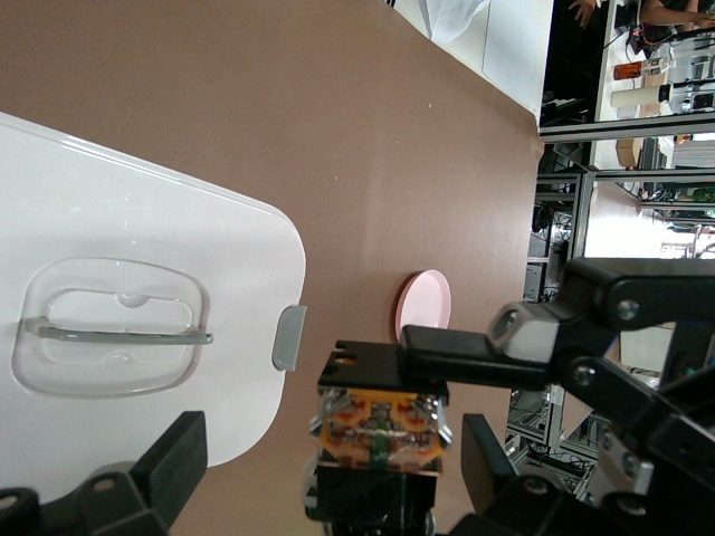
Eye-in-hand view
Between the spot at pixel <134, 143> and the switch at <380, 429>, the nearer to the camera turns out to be the switch at <380, 429>.
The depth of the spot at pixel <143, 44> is 42.6cm.
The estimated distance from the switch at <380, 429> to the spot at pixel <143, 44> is 44.5cm.
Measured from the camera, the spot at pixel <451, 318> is 97.7cm away.
